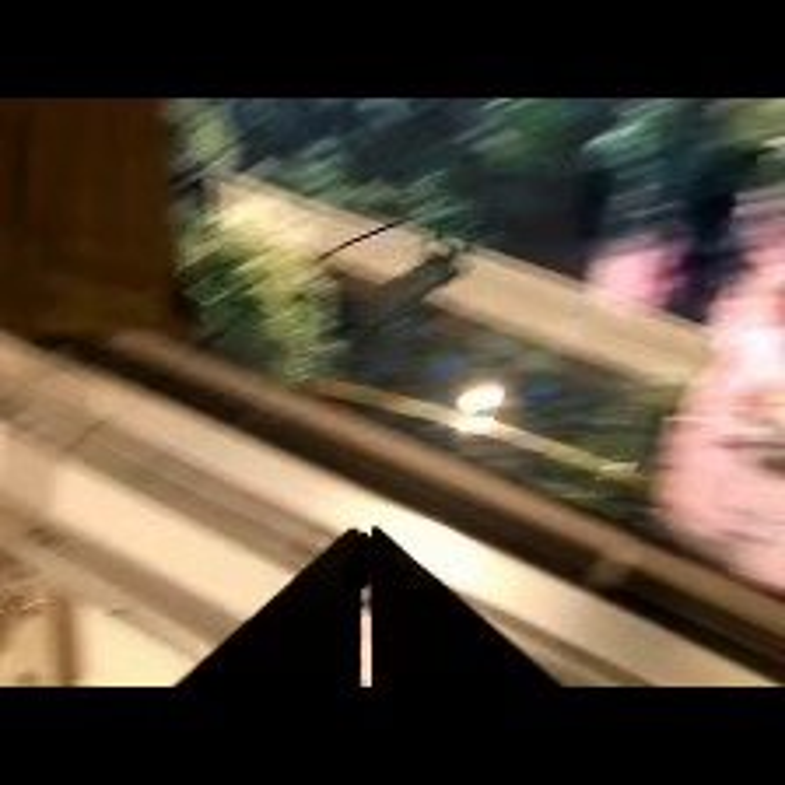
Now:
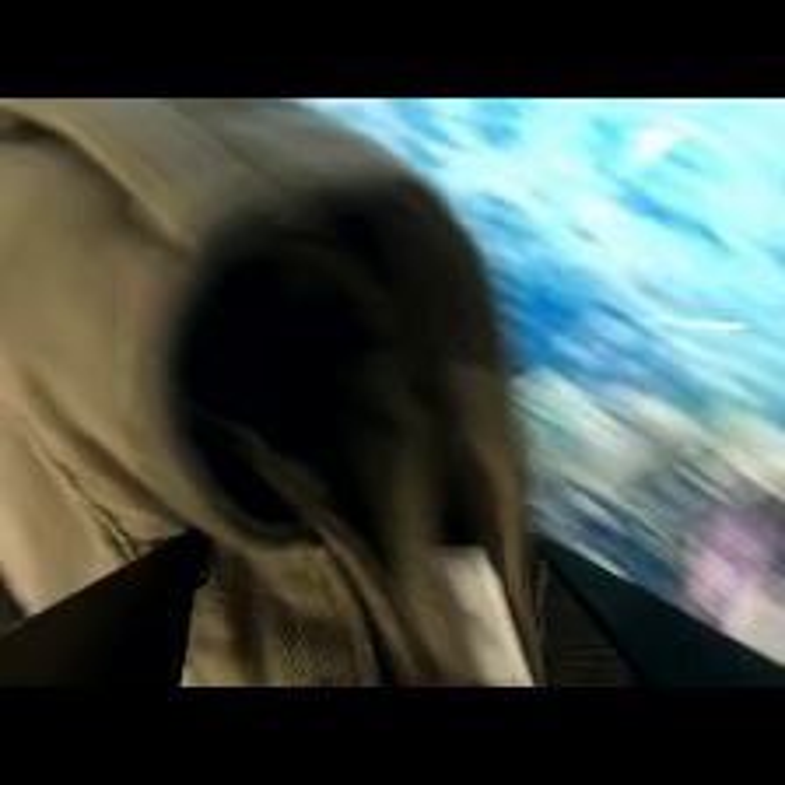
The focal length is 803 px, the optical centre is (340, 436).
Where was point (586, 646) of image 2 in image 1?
on the gripper
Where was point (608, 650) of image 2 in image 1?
on the gripper
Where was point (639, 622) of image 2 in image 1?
on the gripper
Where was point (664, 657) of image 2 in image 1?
on the gripper
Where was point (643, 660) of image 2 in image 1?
on the gripper
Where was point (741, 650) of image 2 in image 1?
on the gripper
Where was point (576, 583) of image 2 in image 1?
on the gripper
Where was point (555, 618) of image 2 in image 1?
on the gripper
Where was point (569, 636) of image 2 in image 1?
on the gripper
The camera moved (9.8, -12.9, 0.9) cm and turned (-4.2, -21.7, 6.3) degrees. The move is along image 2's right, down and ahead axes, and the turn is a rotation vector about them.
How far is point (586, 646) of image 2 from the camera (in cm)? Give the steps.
Same point in image 1: it moves with the camera, so can't triangulate
Depth ≈ 13.4 cm
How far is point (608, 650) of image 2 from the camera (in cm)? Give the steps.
Same point in image 1: it moves with the camera, so can't triangulate
Depth ≈ 12.6 cm
